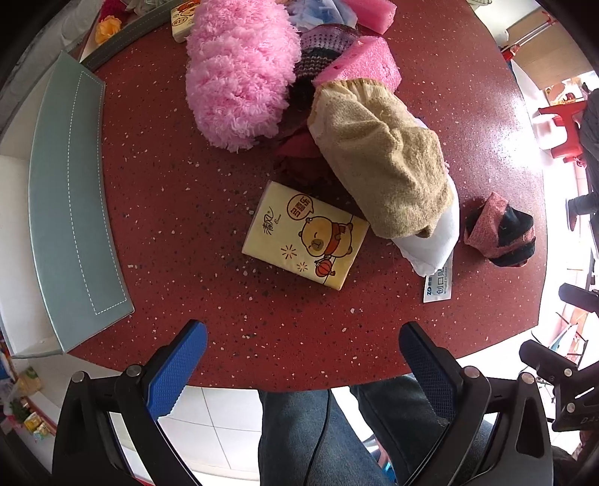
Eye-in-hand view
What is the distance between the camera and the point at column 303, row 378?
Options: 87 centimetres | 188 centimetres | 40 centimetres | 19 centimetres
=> 19 centimetres
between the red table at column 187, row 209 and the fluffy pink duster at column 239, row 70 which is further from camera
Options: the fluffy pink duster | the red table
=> the red table
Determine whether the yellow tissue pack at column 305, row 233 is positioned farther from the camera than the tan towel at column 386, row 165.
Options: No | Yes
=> Yes
